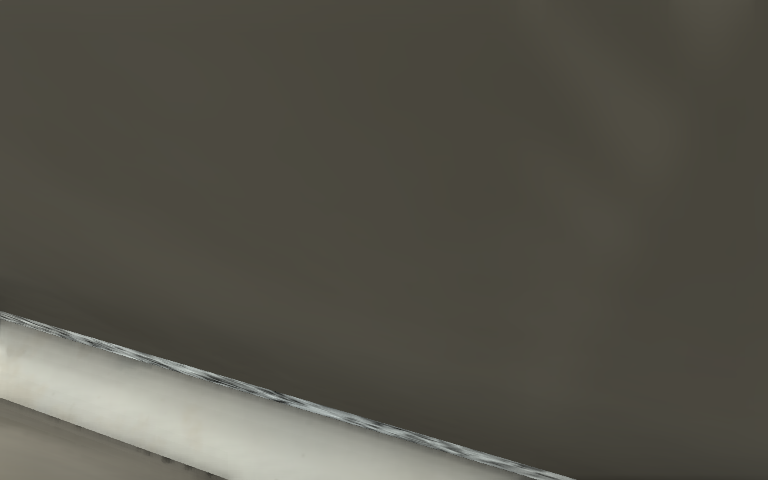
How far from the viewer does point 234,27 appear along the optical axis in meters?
0.103

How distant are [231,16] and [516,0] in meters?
0.054

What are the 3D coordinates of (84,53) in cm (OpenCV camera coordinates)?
(-7.2, -4.5, 12.6)

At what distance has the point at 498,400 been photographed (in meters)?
0.307

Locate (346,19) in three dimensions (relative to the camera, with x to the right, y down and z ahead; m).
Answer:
(-0.007, -0.039, 0.093)

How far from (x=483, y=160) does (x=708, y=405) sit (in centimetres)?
16.5

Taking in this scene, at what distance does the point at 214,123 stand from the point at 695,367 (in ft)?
0.573

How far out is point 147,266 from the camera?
0.917ft

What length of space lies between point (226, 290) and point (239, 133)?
15.4 cm

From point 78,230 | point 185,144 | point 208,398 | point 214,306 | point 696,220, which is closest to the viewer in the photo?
point 696,220

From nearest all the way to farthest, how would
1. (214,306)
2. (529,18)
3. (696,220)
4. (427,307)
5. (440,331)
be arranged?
(529,18), (696,220), (427,307), (440,331), (214,306)

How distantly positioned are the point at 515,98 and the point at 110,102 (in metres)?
0.109

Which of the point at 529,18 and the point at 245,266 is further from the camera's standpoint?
the point at 245,266

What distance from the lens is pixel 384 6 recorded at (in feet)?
0.290

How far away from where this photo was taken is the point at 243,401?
66.9 cm

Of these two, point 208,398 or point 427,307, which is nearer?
point 427,307

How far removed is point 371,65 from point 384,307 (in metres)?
0.137

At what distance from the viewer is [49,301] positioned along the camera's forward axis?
1.620 ft

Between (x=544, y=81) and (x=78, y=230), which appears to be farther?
(x=78, y=230)

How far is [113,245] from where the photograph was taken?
264 mm

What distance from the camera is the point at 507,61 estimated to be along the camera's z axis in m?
0.091

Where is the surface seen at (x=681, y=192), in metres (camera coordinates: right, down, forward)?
(0.060, -0.010, 0.106)

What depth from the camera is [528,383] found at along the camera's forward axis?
0.258m
